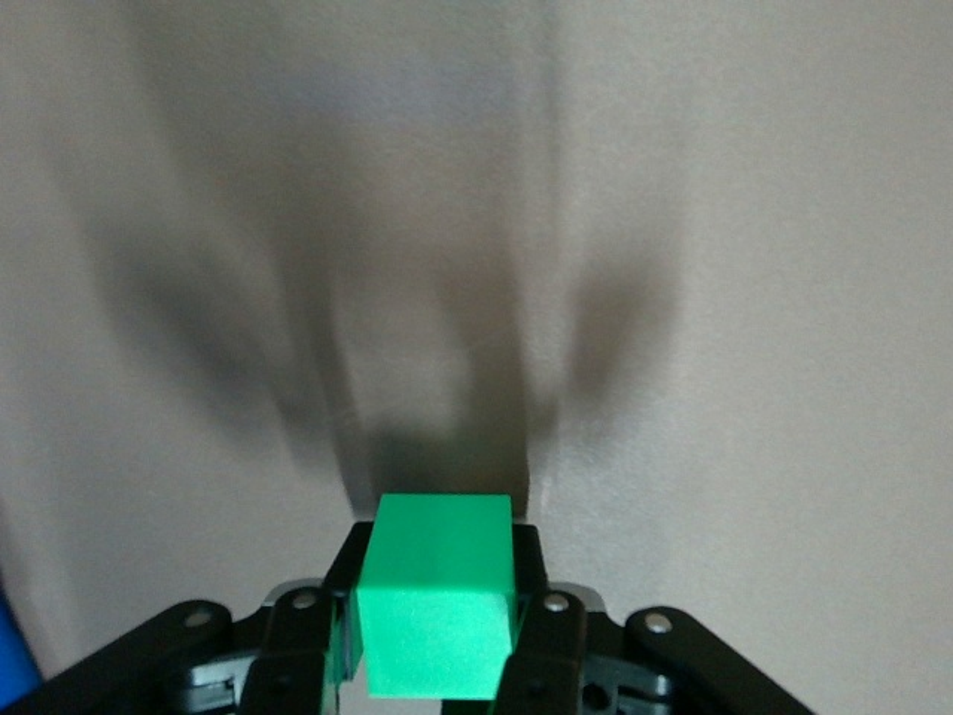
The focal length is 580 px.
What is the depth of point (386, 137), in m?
0.12
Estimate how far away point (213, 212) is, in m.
0.13
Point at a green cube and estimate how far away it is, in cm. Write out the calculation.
Pixel: (440, 614)
Edge pixels: (356, 596), (515, 596)
Span in the image = 515 − 356 = 159 px
Physical span ≈ 3.3 cm
Depth = focal length × physical span ÷ span in the image = 580 × 3.3 ÷ 159 = 12.0 cm
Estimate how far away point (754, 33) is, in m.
0.11
